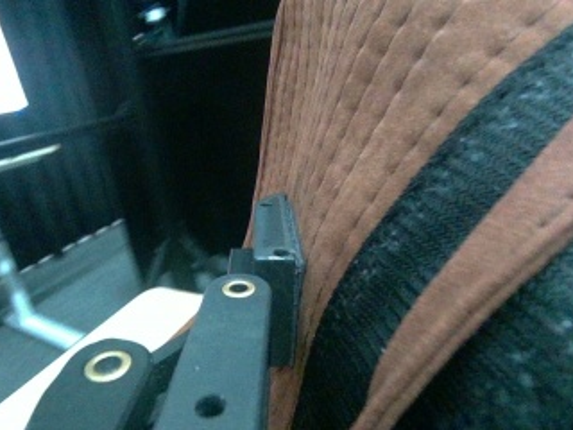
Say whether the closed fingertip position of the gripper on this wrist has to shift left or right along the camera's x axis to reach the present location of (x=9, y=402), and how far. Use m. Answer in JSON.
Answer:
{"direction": "left", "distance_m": 0.297}

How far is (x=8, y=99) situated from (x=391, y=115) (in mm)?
1652

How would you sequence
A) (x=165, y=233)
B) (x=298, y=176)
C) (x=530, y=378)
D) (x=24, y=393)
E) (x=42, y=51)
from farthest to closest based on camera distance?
(x=42, y=51) → (x=165, y=233) → (x=24, y=393) → (x=298, y=176) → (x=530, y=378)

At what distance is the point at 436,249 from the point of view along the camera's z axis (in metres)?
0.063

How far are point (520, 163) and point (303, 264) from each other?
0.050m

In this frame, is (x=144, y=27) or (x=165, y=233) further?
(x=165, y=233)

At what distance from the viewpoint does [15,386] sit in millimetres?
1222

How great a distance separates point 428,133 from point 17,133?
2274mm

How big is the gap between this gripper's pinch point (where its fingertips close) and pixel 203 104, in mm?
1367

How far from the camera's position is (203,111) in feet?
4.582

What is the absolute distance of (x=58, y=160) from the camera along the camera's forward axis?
210.1 centimetres

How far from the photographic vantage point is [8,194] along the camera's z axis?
73.67 inches

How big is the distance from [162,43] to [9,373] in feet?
4.084

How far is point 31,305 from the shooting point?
66.20 inches

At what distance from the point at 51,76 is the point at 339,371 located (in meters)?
2.357

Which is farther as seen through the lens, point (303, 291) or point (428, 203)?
point (303, 291)

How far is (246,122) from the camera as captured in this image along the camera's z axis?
136.0 cm

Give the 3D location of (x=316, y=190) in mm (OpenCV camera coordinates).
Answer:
(7, -6, 98)

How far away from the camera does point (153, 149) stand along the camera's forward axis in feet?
4.422

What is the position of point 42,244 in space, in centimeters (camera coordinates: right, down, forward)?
(-135.3, 16.4, 204.8)

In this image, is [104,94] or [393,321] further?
[104,94]

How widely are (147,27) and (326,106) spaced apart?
140.4 centimetres

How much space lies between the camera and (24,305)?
152.3 cm

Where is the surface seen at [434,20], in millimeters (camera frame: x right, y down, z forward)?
(26, -35, 72)

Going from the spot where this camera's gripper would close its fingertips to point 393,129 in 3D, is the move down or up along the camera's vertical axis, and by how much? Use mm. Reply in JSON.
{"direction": "up", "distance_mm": 24}

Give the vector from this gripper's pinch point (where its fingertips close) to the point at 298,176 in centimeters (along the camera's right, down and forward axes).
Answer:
(0.2, -1.9, 0.4)

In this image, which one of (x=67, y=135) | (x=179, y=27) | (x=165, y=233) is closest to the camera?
(x=67, y=135)
